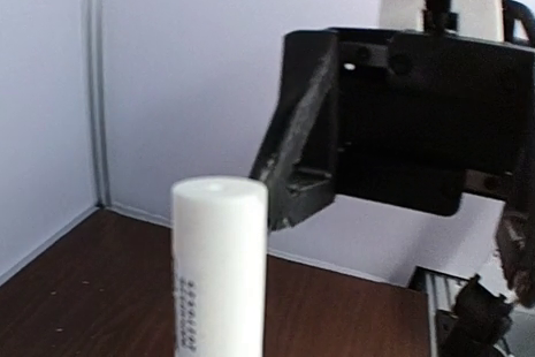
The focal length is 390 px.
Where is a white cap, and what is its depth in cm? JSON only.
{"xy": [219, 212], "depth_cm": 5.4}
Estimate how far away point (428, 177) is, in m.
0.130
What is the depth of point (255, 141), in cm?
70.1
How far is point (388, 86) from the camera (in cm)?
12.8
